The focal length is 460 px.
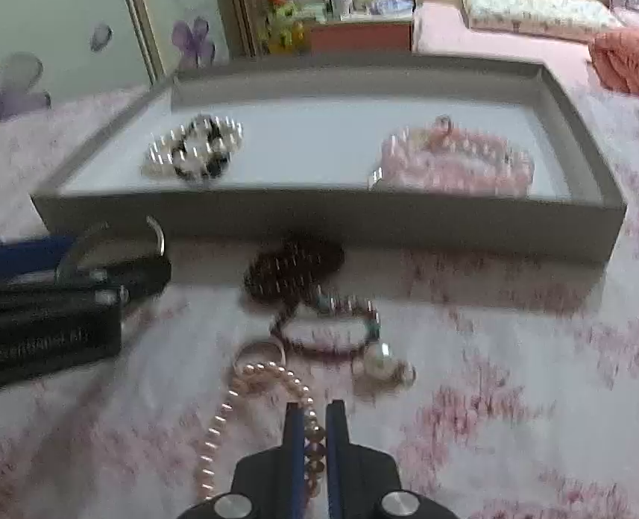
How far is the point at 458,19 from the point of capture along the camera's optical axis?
5.432 ft

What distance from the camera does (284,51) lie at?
2.049 meters

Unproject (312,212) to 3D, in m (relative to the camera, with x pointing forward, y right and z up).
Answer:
(0.208, -0.003, 0.021)

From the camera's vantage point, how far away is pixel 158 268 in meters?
0.186

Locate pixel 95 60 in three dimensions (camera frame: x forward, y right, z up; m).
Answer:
(1.247, -0.706, 0.654)

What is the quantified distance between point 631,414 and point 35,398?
0.248 metres

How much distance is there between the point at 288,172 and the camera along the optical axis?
27.9cm

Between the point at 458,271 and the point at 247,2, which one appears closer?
the point at 458,271

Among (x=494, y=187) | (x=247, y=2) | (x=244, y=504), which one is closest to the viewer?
(x=244, y=504)

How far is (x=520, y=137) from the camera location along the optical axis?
0.286m

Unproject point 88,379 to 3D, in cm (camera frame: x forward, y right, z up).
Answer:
(17.8, -10.1, -5.0)

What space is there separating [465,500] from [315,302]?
0.101m

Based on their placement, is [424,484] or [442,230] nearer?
[424,484]

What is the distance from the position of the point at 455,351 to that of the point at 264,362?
7.4 centimetres

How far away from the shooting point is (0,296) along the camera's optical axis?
114 mm

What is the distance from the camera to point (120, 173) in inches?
12.47

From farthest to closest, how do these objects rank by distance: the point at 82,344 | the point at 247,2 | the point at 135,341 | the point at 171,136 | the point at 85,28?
the point at 247,2, the point at 85,28, the point at 171,136, the point at 135,341, the point at 82,344

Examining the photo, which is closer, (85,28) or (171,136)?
(171,136)

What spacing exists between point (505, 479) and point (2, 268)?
0.758 ft

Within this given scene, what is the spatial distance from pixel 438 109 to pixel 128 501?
31.6 cm

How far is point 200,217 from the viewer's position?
0.225 meters

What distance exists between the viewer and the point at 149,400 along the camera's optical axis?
0.548ft

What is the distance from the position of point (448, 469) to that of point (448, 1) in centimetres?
220.4
